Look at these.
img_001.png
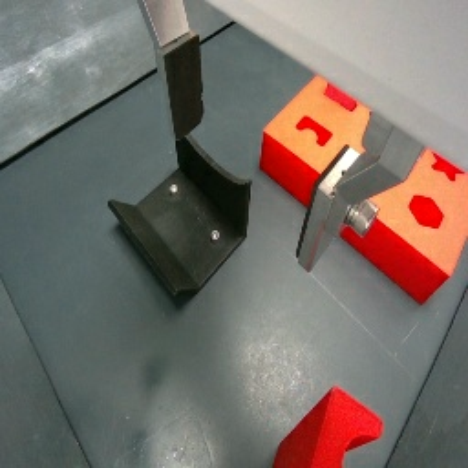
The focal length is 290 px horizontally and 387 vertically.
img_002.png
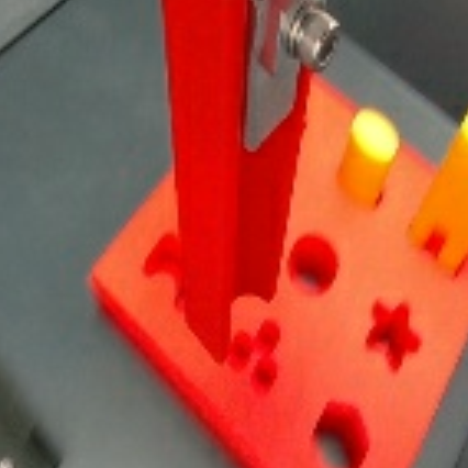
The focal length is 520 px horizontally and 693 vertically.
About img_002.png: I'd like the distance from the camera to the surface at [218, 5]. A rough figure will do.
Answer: Depth: 12 cm.
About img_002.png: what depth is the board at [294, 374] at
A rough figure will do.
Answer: Maybe 35 cm.
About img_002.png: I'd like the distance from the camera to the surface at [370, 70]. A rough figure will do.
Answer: Approximately 53 cm.
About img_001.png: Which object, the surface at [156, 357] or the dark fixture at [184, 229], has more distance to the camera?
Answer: The dark fixture at [184, 229], I'd say.
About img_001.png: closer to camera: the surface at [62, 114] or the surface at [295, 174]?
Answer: The nearer one is the surface at [295, 174].
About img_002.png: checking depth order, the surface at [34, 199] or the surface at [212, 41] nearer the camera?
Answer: The surface at [212, 41], by the look of it.
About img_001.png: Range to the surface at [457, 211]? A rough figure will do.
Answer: It's about 30 cm away.
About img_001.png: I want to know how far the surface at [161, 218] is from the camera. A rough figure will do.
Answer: Depth: 35 cm.
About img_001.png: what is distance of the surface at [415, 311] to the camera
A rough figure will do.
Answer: It's about 31 cm away.
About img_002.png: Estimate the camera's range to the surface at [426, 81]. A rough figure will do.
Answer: The camera is 51 cm from the surface at [426, 81].
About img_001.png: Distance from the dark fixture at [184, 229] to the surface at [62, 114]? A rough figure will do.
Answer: About 24 cm, straight-line.
